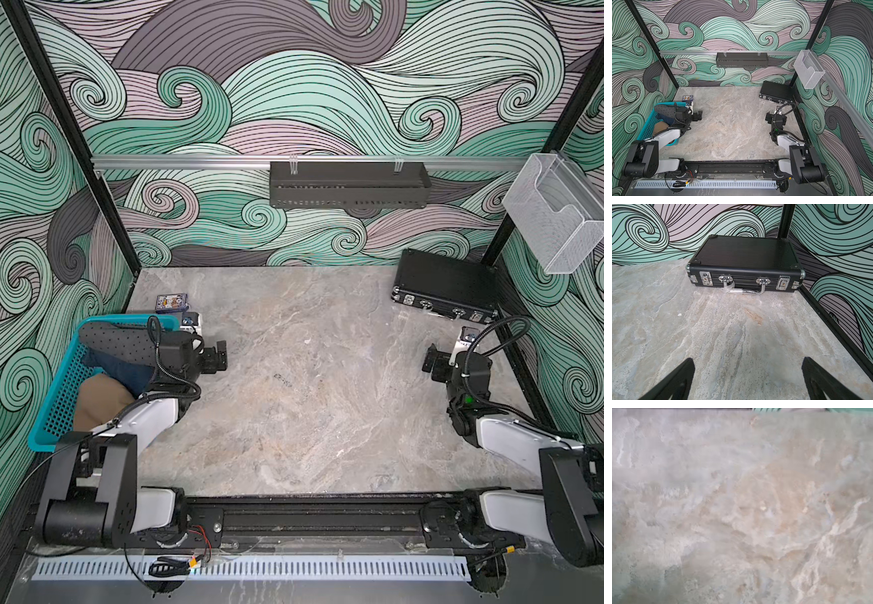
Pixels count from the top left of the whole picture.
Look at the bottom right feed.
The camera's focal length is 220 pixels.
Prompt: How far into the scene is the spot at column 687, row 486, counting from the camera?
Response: About 28.2 centimetres from the camera.

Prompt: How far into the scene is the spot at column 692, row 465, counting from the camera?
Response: About 30.5 centimetres from the camera.

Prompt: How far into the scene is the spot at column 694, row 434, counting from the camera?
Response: About 35.1 centimetres from the camera.

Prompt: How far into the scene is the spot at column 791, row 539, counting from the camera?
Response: About 26.6 centimetres from the camera.

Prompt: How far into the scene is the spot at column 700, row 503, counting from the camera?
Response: About 27.0 centimetres from the camera.

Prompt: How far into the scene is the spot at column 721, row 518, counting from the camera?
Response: About 26.3 centimetres from the camera.

